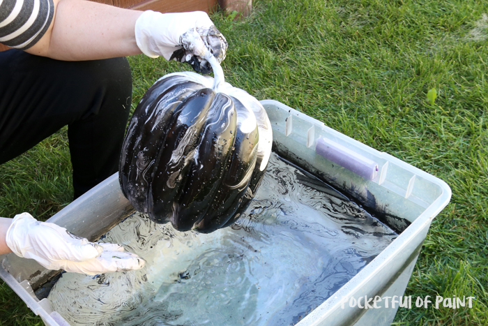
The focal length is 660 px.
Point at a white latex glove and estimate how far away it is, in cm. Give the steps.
Pixel: (65, 248)
Edges: (7, 232), (141, 267)
Apparent size = sqrt((141 - 7)**2 + (267 - 232)**2) = 138 px
Actual size ~ 20.7 cm
Distance from the camera = focal length * actual size / apparent size = 660 * 20.7 / 138 = 99.0 cm
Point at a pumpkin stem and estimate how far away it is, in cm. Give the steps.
Pixel: (216, 72)
Edges: (212, 55), (217, 91)
Apparent size = sqrt((217 - 212)**2 + (91 - 55)**2) = 36 px
Actual size ~ 5.2 cm
Distance from the camera = focal length * actual size / apparent size = 660 * 5.2 / 36 = 95.3 cm
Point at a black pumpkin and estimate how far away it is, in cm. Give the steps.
Pixel: (194, 152)
Edges: (162, 222), (226, 84)
Apparent size = sqrt((226 - 162)**2 + (222 - 84)**2) = 152 px
Actual size ~ 21.9 cm
Distance from the camera = focal length * actual size / apparent size = 660 * 21.9 / 152 = 95.1 cm
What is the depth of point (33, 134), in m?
1.125
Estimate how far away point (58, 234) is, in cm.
97.9
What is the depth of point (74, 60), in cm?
110.7
